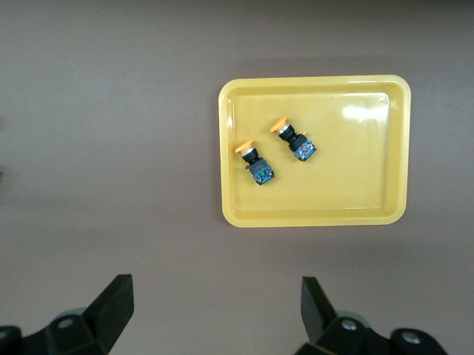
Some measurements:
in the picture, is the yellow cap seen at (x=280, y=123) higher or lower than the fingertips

Higher.

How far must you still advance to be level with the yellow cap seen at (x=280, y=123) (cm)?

35.1 centimetres.

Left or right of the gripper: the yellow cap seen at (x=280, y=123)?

Right.

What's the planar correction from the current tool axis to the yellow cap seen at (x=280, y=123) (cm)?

Right: 8.6 centimetres, up: 11.5 centimetres.

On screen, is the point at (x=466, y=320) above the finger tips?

No.

